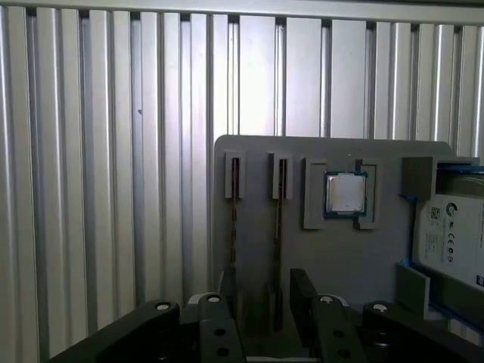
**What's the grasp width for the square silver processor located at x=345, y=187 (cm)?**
3.2 cm

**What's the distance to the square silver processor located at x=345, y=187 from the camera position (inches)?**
9.4 in

